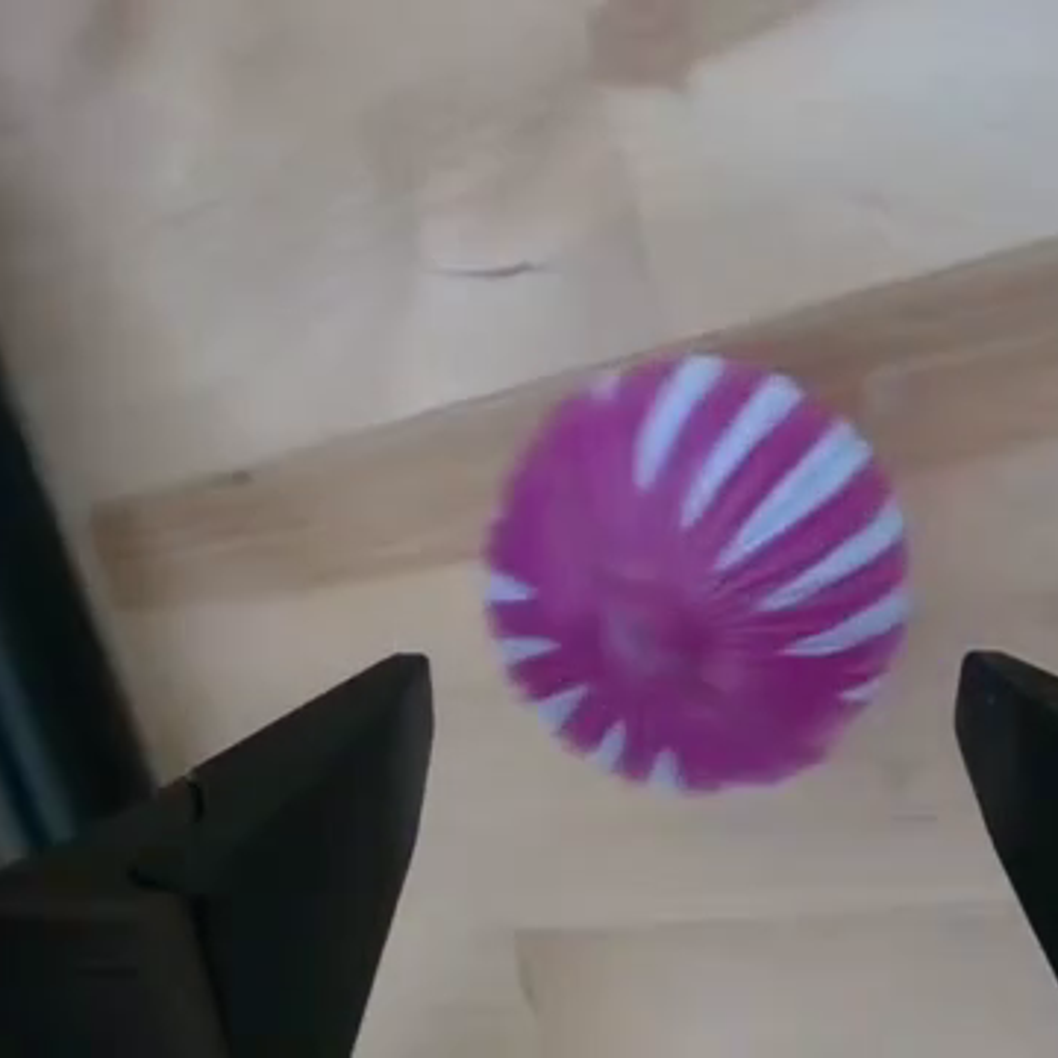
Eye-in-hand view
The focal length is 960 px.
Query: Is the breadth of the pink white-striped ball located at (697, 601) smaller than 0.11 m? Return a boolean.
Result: True
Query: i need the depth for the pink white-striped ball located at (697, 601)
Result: Roughly 10.2 cm.
